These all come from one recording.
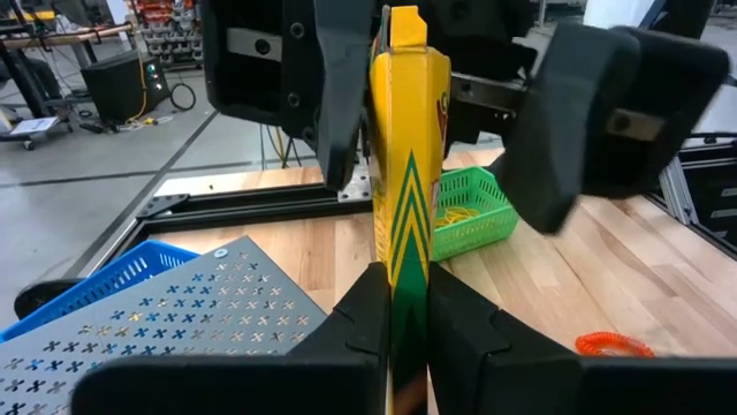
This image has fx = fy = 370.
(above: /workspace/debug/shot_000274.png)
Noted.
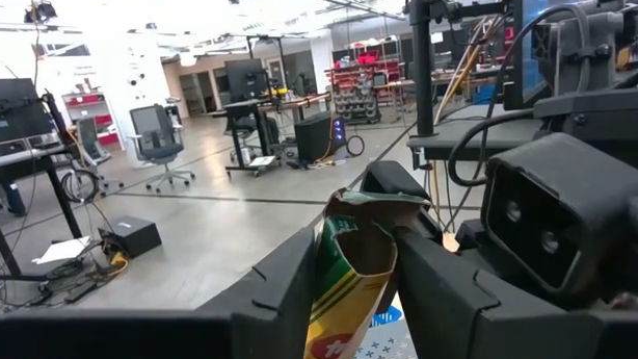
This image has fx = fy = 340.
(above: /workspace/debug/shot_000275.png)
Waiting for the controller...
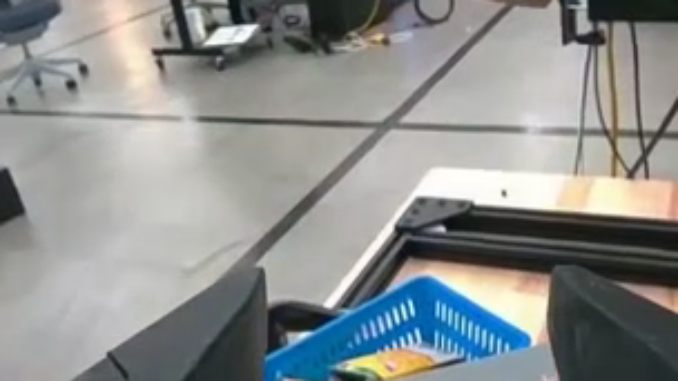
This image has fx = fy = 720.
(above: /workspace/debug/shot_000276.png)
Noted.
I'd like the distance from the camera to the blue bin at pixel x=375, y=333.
I'd say 53.3 centimetres.
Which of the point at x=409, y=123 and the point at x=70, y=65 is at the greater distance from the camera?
The point at x=70, y=65, by depth.
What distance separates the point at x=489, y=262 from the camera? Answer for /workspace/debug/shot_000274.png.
About 44.2 centimetres from the camera.
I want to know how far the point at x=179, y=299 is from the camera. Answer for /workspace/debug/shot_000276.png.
Its depth is about 235.3 centimetres.
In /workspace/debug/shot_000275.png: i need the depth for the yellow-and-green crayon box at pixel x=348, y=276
Depth: 9.5 centimetres.
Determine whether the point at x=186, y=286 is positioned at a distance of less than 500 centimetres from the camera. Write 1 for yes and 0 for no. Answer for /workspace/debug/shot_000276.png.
1
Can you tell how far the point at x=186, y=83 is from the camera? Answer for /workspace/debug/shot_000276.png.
Looks like 447.7 centimetres.
